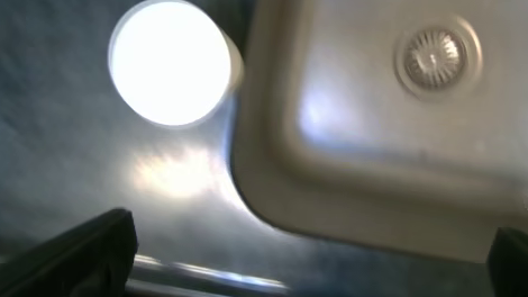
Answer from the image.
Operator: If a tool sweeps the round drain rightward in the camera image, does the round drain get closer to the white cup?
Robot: no
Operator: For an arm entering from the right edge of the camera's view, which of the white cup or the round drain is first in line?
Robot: the round drain
